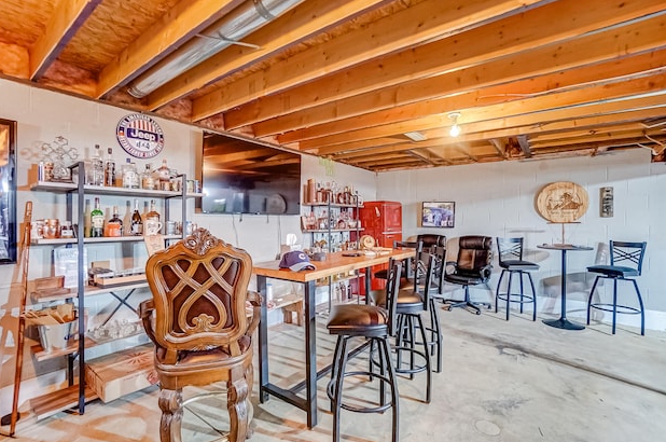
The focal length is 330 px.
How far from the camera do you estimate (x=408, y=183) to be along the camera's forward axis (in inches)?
249

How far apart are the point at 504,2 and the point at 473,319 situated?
13.3 ft

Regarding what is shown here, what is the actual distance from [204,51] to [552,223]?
5253mm

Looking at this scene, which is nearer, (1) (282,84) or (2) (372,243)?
(1) (282,84)

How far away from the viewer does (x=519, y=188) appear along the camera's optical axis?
17.5 ft

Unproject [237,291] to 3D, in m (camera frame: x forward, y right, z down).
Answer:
(1.68, -0.48, 0.36)

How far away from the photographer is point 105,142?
9.20 feet

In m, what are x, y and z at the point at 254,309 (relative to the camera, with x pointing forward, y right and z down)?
(1.88, -0.44, 0.50)

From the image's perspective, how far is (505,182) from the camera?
547cm

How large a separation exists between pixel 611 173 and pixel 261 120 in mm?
4863

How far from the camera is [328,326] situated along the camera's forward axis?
2.03 metres

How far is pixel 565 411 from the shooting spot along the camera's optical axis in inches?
95.8

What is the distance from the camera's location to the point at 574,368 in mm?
3135

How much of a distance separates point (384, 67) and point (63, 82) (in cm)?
247

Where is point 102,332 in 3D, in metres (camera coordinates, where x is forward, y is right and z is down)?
(2.60, -1.80, 0.87)

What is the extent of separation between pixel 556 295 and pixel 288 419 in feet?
15.0

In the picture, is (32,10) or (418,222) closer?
(32,10)

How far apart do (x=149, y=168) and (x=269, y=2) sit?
6.78 ft

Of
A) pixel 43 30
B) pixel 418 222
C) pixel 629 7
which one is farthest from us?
pixel 418 222

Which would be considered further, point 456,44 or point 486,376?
point 486,376

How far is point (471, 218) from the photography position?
18.8ft

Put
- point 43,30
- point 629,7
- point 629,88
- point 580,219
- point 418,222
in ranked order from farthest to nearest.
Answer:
1. point 418,222
2. point 580,219
3. point 629,88
4. point 43,30
5. point 629,7

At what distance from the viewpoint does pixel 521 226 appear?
5330 mm
